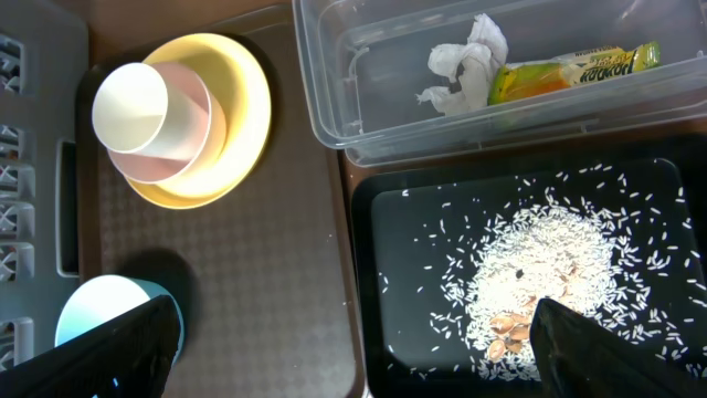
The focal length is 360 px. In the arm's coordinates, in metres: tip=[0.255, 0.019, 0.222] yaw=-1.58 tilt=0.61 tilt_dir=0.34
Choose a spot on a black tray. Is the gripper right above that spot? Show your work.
Black tray: pixel (409, 243)
Spot straight below the gripper: (411, 274)
Error right in the image ~ -0.002 m
Error up in the image ~ 0.027 m
Image right, in the arm's axes = (cos(yaw), sin(yaw)) = (cos(-1.58), sin(-1.58)) = (-0.009, -1.000)
Image up, in the arm's axes = (-sin(yaw), cos(yaw)) = (1.000, -0.009)
Move = error right * image right + error up * image up = -0.002 * (-0.009, -1.000) + 0.027 * (1.000, -0.009) = (0.027, 0.002) m
Target = tip + move = (0.255, 0.019) + (0.027, 0.002) = (0.282, 0.021) m
Length of the move = sqrt(0.027**2 + 0.002**2) = 0.027 m
Lined up (within 0.02 m)? 0.027 >= 0.02, so no
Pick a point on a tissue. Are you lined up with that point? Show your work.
Tissue: pixel (467, 65)
Spot straight below the gripper: (411, 274)
Error right in the image ~ 0.050 m
Error up in the image ~ 0.168 m
Image right, in the arm's axes = (cos(yaw), sin(yaw)) = (cos(-1.58), sin(-1.58)) = (-0.009, -1.000)
Image up, in the arm's axes = (-sin(yaw), cos(yaw)) = (1.000, -0.009)
Move = error right * image right + error up * image up = 0.050 * (-0.009, -1.000) + 0.168 * (1.000, -0.009) = (0.168, -0.052) m
Target = tip + move = (0.255, 0.019) + (0.168, -0.052) = (0.423, -0.033) m
Length of the move = sqrt(0.168**2 + (-0.052)**2) = 0.176 m
Lined up (within 0.02 m)? 0.176 >= 0.02, so no
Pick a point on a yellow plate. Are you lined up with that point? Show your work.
Yellow plate: pixel (238, 145)
Spot straight below the gripper: (411, 274)
Error right in the image ~ -0.171 m
Error up in the image ~ 0.125 m
Image right, in the arm's axes = (cos(yaw), sin(yaw)) = (cos(-1.58), sin(-1.58)) = (-0.009, -1.000)
Image up, in the arm's axes = (-sin(yaw), cos(yaw)) = (1.000, -0.009)
Move = error right * image right + error up * image up = -0.171 * (-0.009, -1.000) + 0.125 * (1.000, -0.009) = (0.127, 0.170) m
Target = tip + move = (0.255, 0.019) + (0.127, 0.170) = (0.382, 0.189) m
Length of the move = sqrt(0.127**2 + 0.170**2) = 0.212 m
Lined up (within 0.02 m)? 0.212 >= 0.02, so no
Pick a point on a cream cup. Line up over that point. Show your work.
Cream cup: pixel (149, 111)
Spot straight below the gripper: (411, 274)
Error right in the image ~ -0.206 m
Error up in the image ~ 0.134 m
Image right, in the arm's axes = (cos(yaw), sin(yaw)) = (cos(-1.58), sin(-1.58)) = (-0.009, -1.000)
Image up, in the arm's axes = (-sin(yaw), cos(yaw)) = (1.000, -0.009)
Move = error right * image right + error up * image up = -0.206 * (-0.009, -1.000) + 0.134 * (1.000, -0.009) = (0.136, 0.205) m
Target = tip + move = (0.255, 0.019) + (0.136, 0.205) = (0.391, 0.224) m
Length of the move = sqrt(0.136**2 + 0.205**2) = 0.246 m
Lined up already (within 0.02 m)? 0.246 >= 0.02, so no
